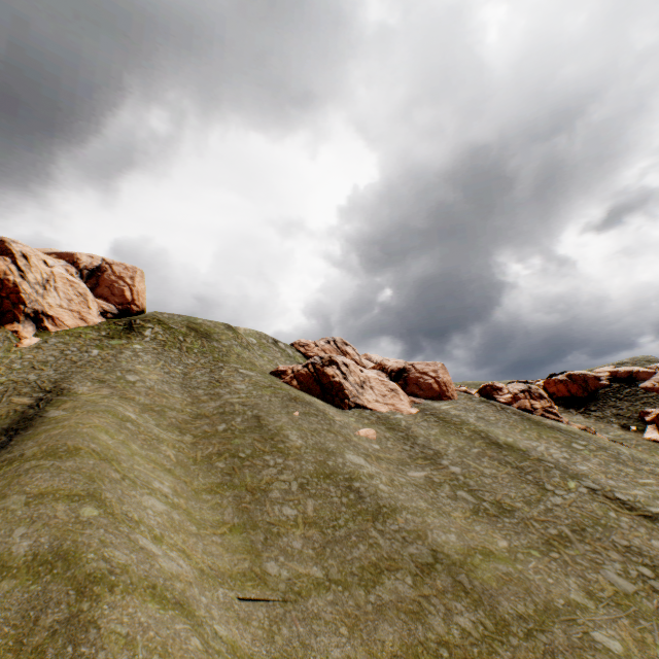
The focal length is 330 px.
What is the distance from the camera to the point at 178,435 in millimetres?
23828

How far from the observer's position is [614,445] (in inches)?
1347

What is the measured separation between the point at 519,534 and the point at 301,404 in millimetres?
20245

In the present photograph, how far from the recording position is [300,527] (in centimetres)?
1720

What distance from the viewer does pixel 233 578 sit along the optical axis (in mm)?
13242

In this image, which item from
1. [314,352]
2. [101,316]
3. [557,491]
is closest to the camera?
[557,491]

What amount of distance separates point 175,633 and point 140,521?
4.94m

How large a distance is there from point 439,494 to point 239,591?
15417mm

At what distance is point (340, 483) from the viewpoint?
21125mm

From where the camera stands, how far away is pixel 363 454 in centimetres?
2616

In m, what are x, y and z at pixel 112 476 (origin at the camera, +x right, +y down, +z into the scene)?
(-9.39, 6.36, 14.27)

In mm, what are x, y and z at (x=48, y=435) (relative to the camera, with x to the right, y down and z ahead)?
(-13904, 5230, 16328)

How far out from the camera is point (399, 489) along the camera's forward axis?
2222cm

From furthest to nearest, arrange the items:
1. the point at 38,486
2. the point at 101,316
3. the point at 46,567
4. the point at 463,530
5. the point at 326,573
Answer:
the point at 101,316, the point at 463,530, the point at 326,573, the point at 38,486, the point at 46,567

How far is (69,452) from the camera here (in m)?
14.6

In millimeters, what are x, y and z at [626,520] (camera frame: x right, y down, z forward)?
(19313, 12418, 21422)

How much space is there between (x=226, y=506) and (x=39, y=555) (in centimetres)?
924

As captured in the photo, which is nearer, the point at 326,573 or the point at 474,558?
the point at 326,573

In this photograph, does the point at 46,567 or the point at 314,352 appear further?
the point at 314,352

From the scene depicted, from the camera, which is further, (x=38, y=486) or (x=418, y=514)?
(x=418, y=514)

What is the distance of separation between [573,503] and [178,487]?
2585cm

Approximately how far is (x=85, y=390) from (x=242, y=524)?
60.0 ft

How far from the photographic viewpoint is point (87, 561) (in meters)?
9.57
